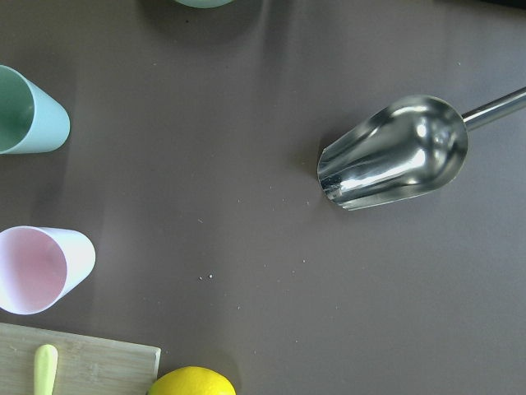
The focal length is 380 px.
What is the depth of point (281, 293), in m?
0.414
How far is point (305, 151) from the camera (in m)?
0.415
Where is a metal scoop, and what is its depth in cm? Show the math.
Location: (394, 165)
Opposite edges: (326, 195), (508, 94)
Apparent span = √((508 - 326)² + (195 - 94)²) = 208 px
Physical span ≈ 20.4 cm
Depth = focal length × physical span / apparent span = 380 × 20.4 / 208 = 37.3 cm
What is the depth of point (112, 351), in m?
0.403
